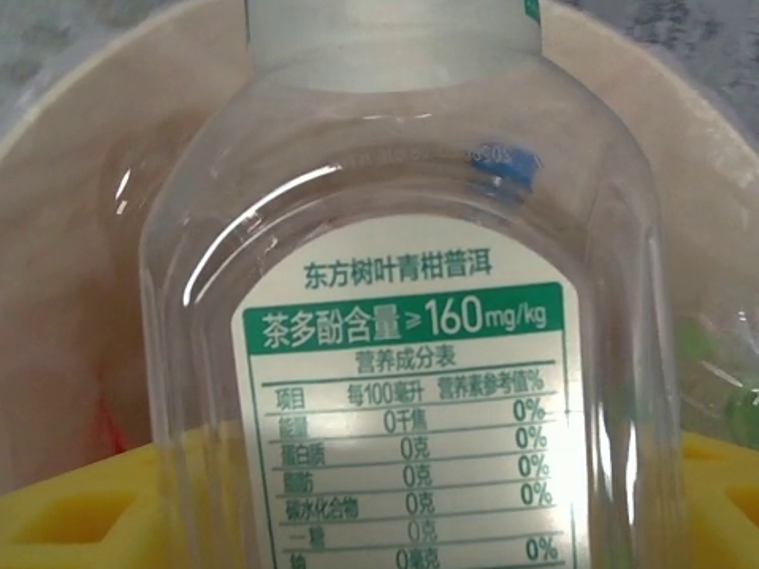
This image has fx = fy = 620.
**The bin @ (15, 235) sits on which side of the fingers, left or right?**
Left

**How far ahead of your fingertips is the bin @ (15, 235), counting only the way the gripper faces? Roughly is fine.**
7 cm

